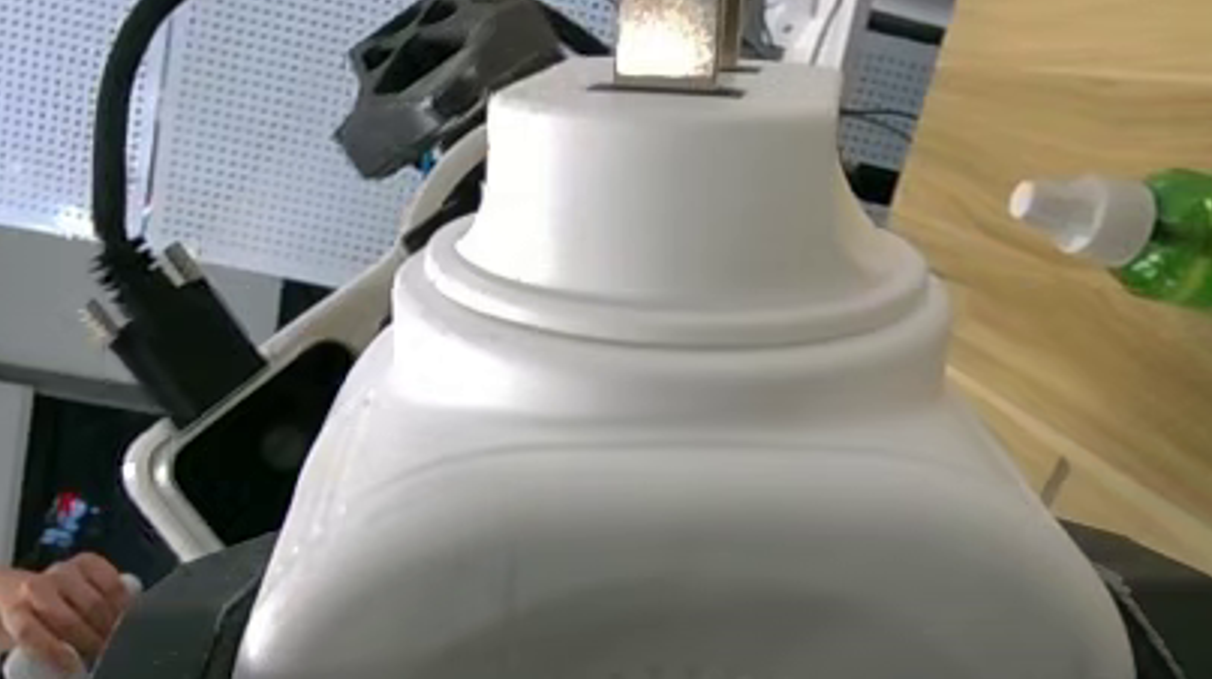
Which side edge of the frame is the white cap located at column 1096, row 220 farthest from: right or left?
left

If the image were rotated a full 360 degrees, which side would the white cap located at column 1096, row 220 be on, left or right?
right

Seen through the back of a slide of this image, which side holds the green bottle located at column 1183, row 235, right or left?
left

